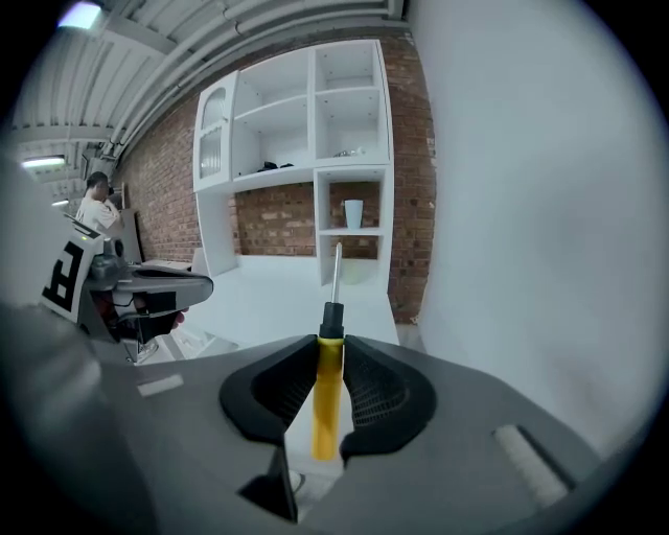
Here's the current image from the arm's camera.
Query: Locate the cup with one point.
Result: [354, 213]
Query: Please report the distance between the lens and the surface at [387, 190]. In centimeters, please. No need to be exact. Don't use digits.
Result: Fifty-four centimetres.
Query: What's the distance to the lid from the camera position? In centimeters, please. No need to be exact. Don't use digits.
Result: Not in frame.
